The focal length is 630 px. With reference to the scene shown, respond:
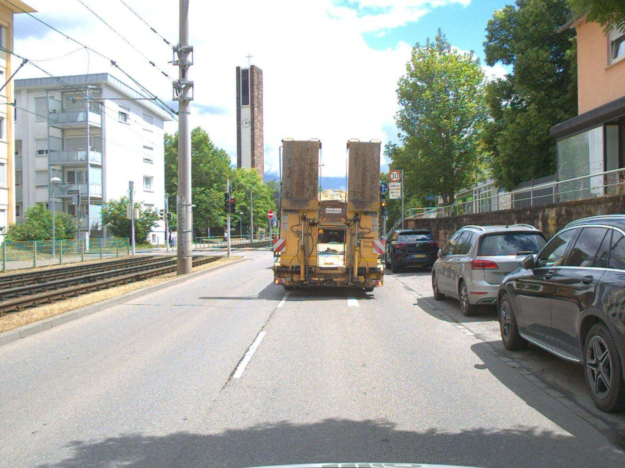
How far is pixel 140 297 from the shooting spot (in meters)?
14.2

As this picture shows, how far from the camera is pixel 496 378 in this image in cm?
663

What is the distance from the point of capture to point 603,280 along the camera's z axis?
18.1 ft

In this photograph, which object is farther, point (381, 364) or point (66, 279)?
point (66, 279)

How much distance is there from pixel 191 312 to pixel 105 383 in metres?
5.45

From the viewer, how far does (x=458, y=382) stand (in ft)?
21.1

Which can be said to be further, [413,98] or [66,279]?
[413,98]

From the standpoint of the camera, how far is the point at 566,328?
6.24m

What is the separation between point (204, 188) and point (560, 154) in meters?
53.7

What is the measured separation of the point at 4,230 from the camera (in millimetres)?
38649

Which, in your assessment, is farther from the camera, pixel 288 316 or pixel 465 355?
pixel 288 316

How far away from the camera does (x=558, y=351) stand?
6.47 m

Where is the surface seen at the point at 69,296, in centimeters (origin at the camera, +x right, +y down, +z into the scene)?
(-597, 147, 1578)

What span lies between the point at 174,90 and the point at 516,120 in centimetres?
1283

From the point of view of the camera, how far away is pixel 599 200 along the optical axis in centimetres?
1143

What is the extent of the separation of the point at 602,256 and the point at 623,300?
87 cm

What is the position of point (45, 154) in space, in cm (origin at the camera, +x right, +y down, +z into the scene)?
(-2333, -661, 5617)

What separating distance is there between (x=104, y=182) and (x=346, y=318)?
154 ft

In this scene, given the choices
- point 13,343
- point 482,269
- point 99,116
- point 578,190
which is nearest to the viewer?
point 13,343

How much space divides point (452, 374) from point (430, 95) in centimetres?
2692

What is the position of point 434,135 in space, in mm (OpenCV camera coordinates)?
(6339, -4874, 32587)

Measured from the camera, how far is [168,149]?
75374mm

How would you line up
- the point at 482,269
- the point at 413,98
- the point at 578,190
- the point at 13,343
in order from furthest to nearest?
the point at 413,98 > the point at 578,190 > the point at 482,269 > the point at 13,343
